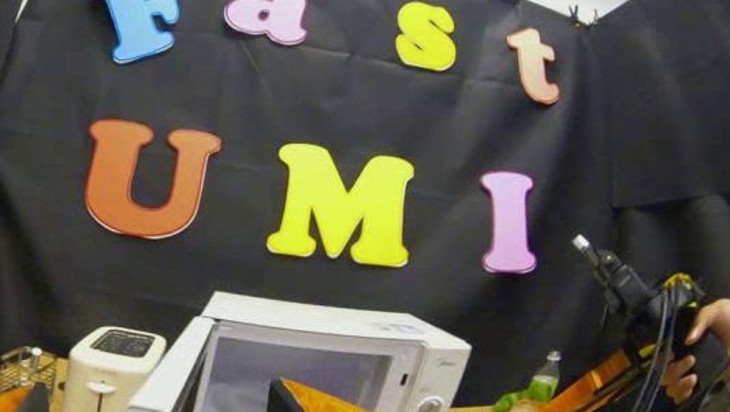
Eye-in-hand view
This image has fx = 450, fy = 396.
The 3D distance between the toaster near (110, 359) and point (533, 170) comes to 112.2 centimeters.
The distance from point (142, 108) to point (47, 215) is 36.1 centimeters.
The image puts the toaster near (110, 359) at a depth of 44.1 centimeters.
